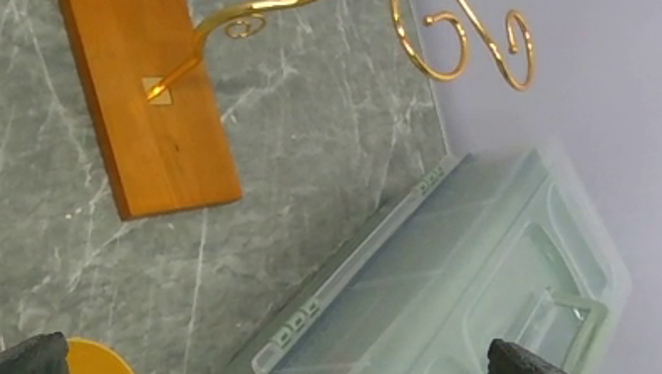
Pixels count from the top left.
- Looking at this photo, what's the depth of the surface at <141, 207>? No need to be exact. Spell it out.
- sixty centimetres
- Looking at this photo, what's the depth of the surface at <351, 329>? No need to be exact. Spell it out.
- fifty-two centimetres
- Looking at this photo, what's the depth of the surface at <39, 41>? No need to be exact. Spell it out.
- sixty centimetres
